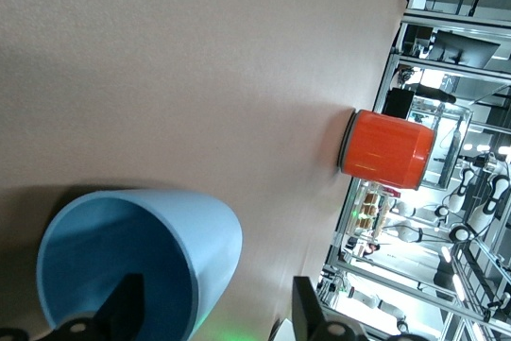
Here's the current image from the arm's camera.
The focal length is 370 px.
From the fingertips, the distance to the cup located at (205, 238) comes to 30 mm.
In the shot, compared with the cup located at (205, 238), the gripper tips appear lower.
